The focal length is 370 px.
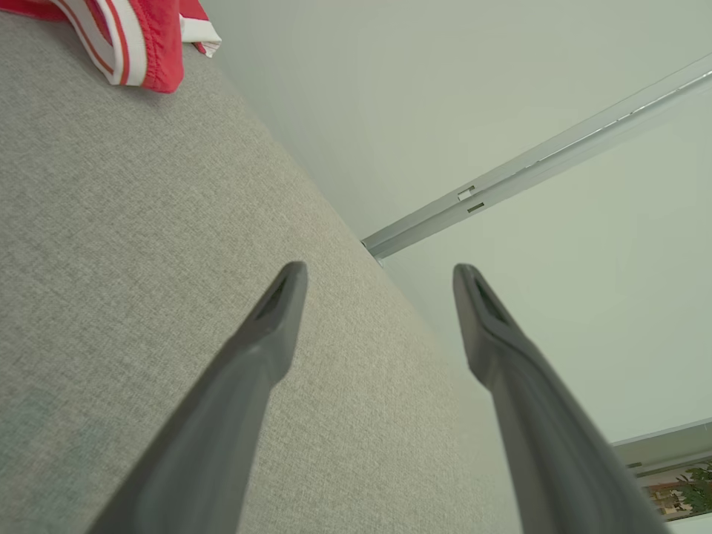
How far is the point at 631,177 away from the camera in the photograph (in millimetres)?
672

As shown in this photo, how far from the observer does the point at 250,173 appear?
314 millimetres

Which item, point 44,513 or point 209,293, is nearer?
point 44,513

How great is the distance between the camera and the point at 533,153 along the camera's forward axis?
2.185ft

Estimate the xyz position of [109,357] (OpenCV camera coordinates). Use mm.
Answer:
(-111, 41, 165)

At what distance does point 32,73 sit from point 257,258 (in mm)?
164

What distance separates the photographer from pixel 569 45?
555 millimetres

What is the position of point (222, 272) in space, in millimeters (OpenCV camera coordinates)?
(-86, 3, 238)

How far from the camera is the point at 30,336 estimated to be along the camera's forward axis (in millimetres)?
144

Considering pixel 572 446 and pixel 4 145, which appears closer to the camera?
pixel 572 446

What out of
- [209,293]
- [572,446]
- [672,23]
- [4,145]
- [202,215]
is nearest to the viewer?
[572,446]

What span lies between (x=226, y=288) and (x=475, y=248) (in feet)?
2.200

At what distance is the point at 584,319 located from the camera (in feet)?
2.924

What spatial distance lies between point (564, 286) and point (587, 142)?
34.6 centimetres

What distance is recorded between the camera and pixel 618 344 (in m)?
0.928

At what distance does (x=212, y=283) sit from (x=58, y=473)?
0.116 meters

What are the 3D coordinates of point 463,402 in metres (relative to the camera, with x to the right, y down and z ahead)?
(0.155, 0.194, 0.522)

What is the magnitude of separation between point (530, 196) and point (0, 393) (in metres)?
0.784

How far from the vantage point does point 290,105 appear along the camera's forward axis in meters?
0.654

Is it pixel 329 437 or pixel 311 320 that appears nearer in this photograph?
pixel 329 437

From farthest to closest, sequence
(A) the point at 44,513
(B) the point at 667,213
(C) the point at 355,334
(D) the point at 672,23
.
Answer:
(B) the point at 667,213, (D) the point at 672,23, (C) the point at 355,334, (A) the point at 44,513

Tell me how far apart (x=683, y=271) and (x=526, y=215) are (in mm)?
400

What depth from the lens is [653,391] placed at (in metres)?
1.026
